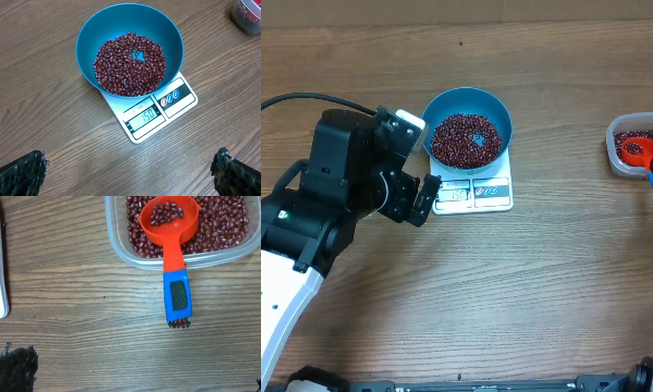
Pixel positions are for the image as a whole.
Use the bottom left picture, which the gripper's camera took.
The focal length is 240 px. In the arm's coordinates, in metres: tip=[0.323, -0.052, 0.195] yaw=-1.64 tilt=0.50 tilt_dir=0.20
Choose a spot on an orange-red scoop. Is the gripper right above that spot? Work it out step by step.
Orange-red scoop: at (171, 222)
Spot straight below the gripper: (170, 323)
Error right in the image: about -0.005 m
Error up in the image: about 0.106 m
Image right, in the arm's axes = (cos(yaw), sin(yaw)) = (cos(-1.64), sin(-1.64)) = (-0.069, -0.998)
Image up, in the arm's axes = (-sin(yaw), cos(yaw)) = (0.998, -0.069)
Move = error right * image right + error up * image up = -0.005 * (-0.069, -0.998) + 0.106 * (0.998, -0.069) = (0.106, -0.002) m
New position = tip + move = (0.323, -0.052) + (0.106, -0.002) = (0.429, -0.054) m
Distance to move = sqrt(0.106^2 + (-0.002)^2) = 0.106 m
Lined up (within 0.02 m)? 0.106 >= 0.02, so no
